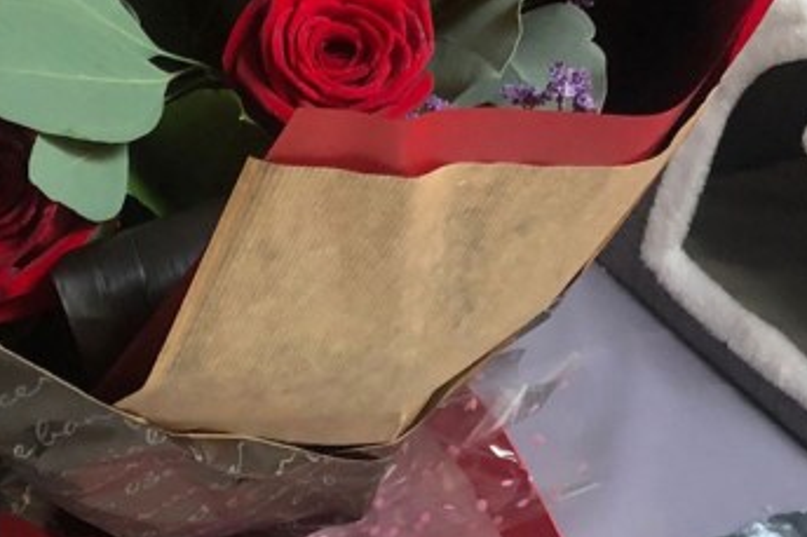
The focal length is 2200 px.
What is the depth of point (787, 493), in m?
1.04
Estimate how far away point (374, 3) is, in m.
0.60
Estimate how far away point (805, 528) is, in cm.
101.7
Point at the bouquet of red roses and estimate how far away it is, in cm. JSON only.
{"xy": [146, 45], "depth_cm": 62.4}
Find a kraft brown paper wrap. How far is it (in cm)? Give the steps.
Location: (369, 291)
Edges: (120, 404), (669, 155)
Size in the image = sqrt((669 - 120)**2 + (404 - 155)**2) = 603 px
Physical size ~ 16.7 cm
Distance from the camera = focal length * physical size / size in the image = 2200 * 16.7 / 603 = 60.9 cm
